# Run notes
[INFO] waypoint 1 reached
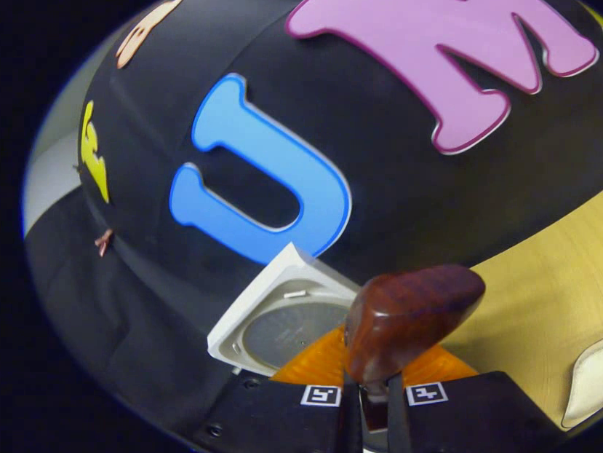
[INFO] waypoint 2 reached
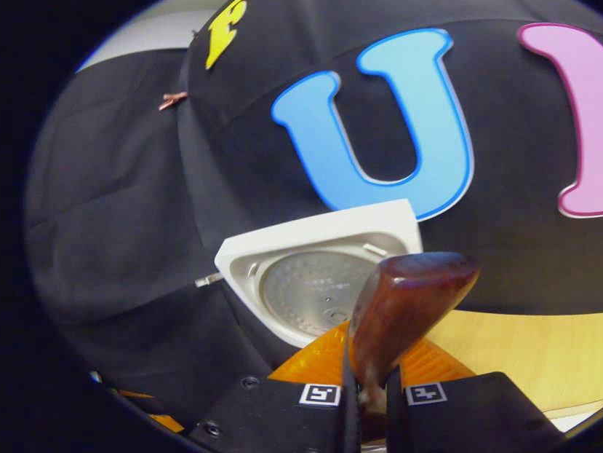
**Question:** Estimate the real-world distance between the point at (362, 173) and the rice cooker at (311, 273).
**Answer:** about 19.1 cm

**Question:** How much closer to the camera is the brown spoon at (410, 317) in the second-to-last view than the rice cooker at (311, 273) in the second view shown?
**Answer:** 19.1 cm

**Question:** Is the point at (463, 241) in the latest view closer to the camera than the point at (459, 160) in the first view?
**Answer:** no

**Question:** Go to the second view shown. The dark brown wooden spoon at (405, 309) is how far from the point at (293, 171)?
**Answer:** about 37.5 cm

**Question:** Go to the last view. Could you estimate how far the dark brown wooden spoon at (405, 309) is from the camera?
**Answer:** about 5.5 cm

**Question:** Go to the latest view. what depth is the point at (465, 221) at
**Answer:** about 26.3 cm

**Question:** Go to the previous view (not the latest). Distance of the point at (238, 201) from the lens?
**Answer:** about 36.0 cm

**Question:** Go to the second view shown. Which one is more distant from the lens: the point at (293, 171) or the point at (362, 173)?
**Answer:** the point at (293, 171)

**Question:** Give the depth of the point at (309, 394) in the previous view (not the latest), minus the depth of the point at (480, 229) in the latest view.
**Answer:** -19.0 cm

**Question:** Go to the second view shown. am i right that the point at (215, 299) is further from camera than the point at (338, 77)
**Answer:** yes

